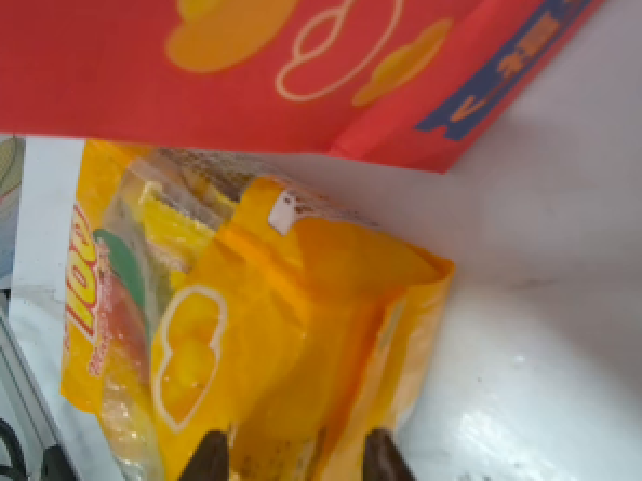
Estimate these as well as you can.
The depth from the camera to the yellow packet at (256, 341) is 10.8 cm.
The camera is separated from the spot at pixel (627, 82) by 11.1 cm.
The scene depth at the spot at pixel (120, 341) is 16.5 cm.
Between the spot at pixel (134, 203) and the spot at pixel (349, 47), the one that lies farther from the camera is the spot at pixel (134, 203).
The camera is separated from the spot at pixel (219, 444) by 8.9 cm.
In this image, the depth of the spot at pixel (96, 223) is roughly 16.0 cm.
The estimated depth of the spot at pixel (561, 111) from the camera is 12.0 cm.
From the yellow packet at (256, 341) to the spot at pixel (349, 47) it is 6.9 cm.
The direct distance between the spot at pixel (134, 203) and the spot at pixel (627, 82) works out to 14.4 cm.
